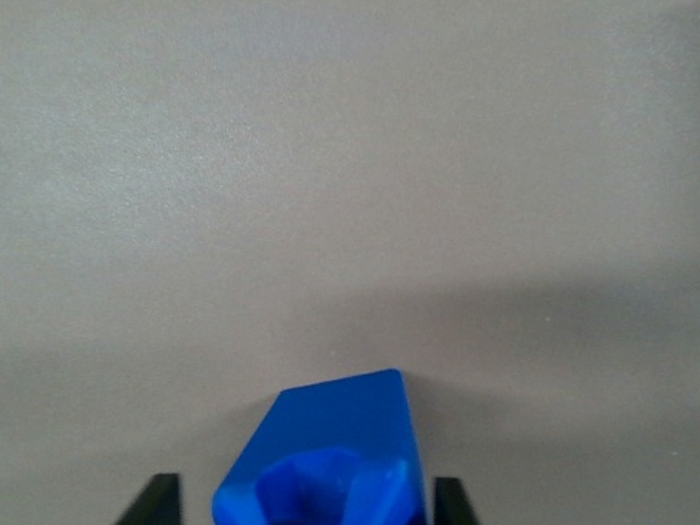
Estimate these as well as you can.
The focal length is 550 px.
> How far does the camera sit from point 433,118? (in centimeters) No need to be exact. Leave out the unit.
19
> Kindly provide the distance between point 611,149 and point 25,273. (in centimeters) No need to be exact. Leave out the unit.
21
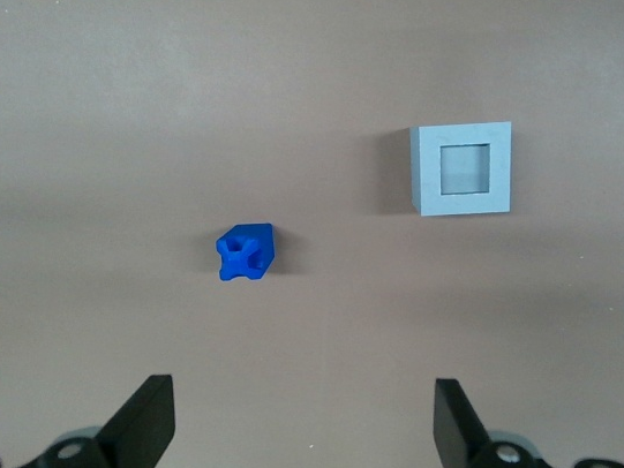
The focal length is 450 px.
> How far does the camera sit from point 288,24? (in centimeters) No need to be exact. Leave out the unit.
49
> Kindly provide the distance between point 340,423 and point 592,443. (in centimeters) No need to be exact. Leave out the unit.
34
